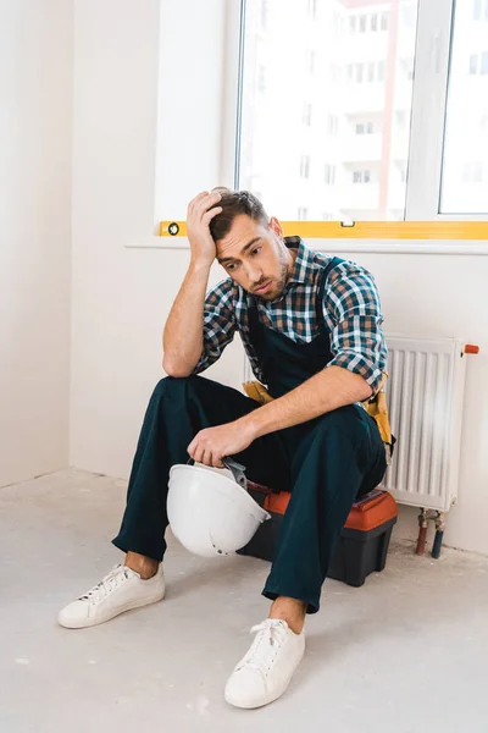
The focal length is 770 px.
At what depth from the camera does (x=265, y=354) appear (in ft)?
5.50

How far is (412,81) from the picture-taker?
83.1 inches

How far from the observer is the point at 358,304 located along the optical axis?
57.4 inches

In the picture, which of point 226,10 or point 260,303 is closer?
point 260,303

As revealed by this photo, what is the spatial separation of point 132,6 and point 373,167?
2.84 feet

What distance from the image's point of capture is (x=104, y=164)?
7.79 ft

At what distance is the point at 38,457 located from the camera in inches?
96.0

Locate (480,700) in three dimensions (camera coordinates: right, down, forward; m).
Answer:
(0.38, 0.54, 1.24)

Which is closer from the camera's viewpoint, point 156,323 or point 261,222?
point 261,222

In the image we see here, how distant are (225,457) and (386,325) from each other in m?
0.71

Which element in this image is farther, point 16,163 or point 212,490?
point 16,163

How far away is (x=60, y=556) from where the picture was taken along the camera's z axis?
1803 mm

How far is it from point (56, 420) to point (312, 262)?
1.24 meters

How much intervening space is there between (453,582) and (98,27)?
74.0 inches

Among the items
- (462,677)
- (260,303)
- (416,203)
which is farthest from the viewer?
(416,203)

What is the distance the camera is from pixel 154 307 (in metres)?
2.32

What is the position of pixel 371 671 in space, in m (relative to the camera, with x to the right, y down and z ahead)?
(0.22, 0.52, 1.32)

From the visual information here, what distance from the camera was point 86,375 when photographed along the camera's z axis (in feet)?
8.18

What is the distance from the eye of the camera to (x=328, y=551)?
132 centimetres

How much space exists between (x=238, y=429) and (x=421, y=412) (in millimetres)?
601

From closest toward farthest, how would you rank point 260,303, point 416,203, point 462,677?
point 462,677 → point 260,303 → point 416,203

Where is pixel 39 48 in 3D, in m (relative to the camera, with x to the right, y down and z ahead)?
(-0.60, -0.94, 2.27)

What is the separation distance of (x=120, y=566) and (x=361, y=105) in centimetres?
147
